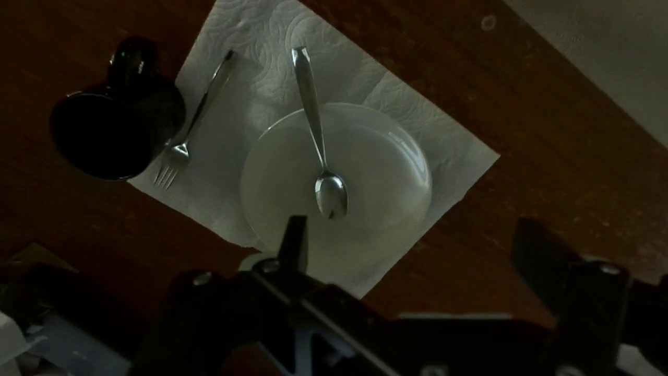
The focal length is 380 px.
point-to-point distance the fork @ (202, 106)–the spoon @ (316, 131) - 125 mm
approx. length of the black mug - 118 mm
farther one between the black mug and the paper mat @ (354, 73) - the paper mat
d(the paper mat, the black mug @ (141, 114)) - 207 mm
